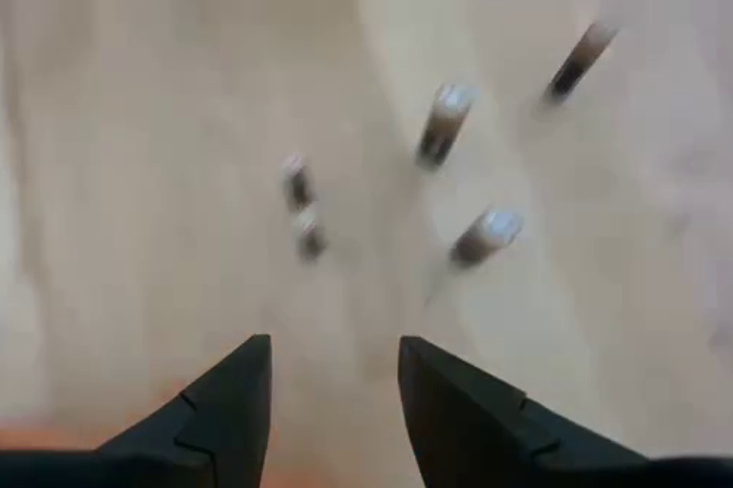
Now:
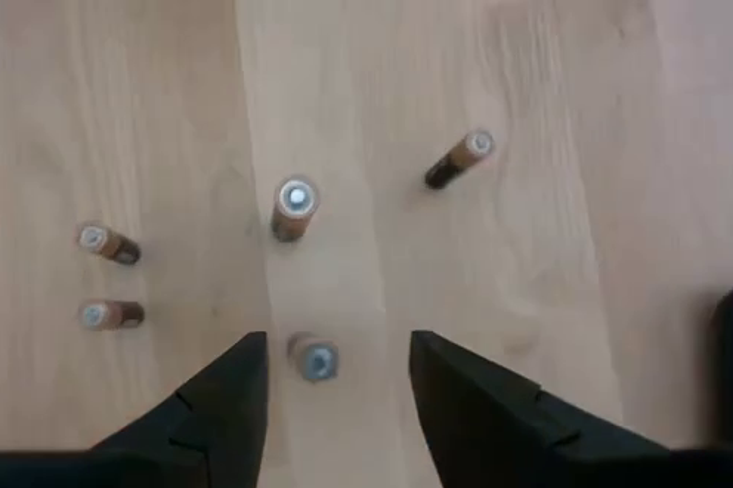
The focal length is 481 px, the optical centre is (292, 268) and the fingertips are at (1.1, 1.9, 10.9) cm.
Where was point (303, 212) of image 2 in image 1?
[459, 111]
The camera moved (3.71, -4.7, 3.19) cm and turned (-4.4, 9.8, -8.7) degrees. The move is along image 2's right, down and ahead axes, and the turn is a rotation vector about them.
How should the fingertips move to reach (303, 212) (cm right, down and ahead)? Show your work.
Same point in image 1: (459, 111)
Lens distortion: small
Without the rotation = (459, 111) rotated by (4.4, -9.8, 8.7) degrees = (398, 98)
Disparity in y = 98 - 212 = -114 px
Pixels from centre = 98 - 268 = -170 px
Depth = (focal length * move down - pixels from centre * move ahead) / disparity = (481 * (-4.7) - (-170) * 3.19) / (-114) = (-2260.7 - (-542.3)) / (-114) = -1718.4 / (-114) = 15.1 cm
Right of the camera = (x - centre x) * depth / focal length = (303 - 292) * 15.1 / 481 = 0.3 cm
Down from the camera = (y - centre y) * depth / focal length = (212 - 268) * 15.1 / 481 = -1.8 cm
From the fingertips = (right, down, depth) - fingertips = (0.3, -1.8, 15.1) - (1.1, 1.9, 10.9) = (-0.8, -3.7, 4.2) cm
Would the fingertips close on that exact spot? no
